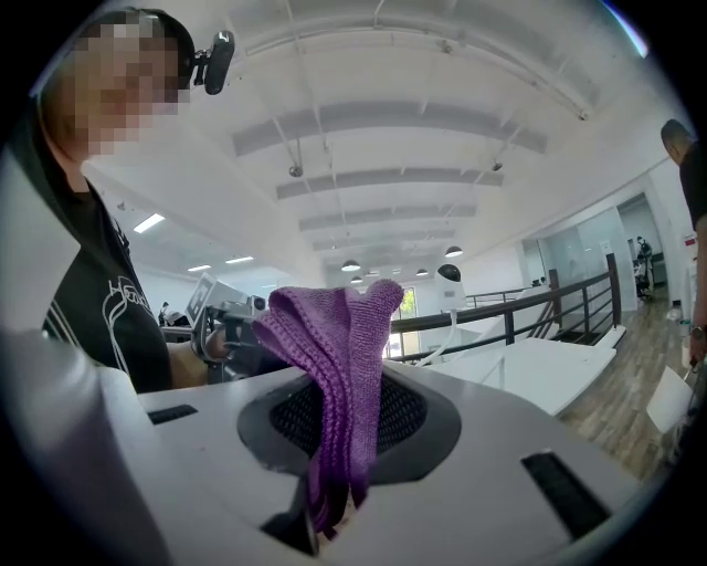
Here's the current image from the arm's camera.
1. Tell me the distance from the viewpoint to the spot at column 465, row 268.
about 618.6 cm
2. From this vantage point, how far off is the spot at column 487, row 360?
about 75.2 cm
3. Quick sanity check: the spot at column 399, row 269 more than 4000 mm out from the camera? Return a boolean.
true
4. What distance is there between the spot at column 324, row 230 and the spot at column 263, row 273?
about 283.1 cm
